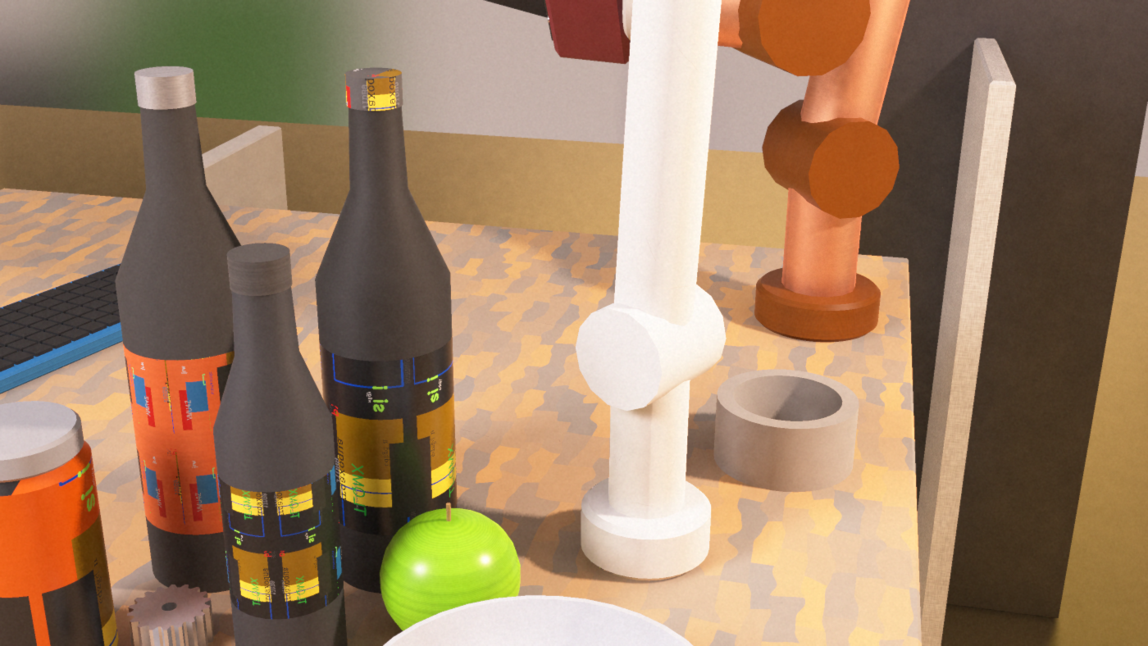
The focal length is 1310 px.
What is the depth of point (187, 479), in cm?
74.3
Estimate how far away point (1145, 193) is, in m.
4.668
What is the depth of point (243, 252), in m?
0.636
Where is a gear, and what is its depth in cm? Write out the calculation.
Position in the image: (171, 618)
Endpoints: (127, 615), (211, 615)
Span in pixels = 211 - 127 = 84 px
True span ≈ 4.5 cm
Distance from the camera = focal length × true span / span in pixels = 1310 × 4.5 / 84 = 70.2 cm
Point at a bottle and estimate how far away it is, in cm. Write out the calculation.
Position in the image: (384, 340)
Endpoints: (319, 334), (451, 325)
Span in pixels = √((451 - 319)² + (334 - 325)²) = 132 px
True span ≈ 7.3 cm
Distance from the camera = focal length × true span / span in pixels = 1310 × 7.3 / 132 = 72.4 cm
